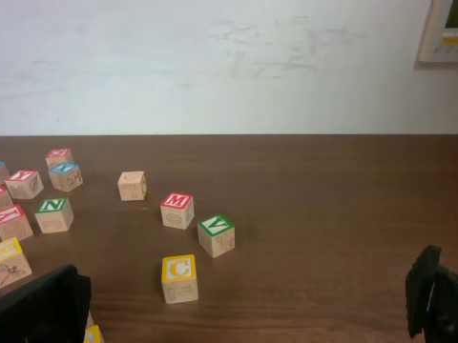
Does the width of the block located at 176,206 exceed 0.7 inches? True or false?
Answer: true
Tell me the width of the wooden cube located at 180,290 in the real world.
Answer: Around 1.2 inches across.
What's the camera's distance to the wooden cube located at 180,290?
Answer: It's about 11.1 inches away.
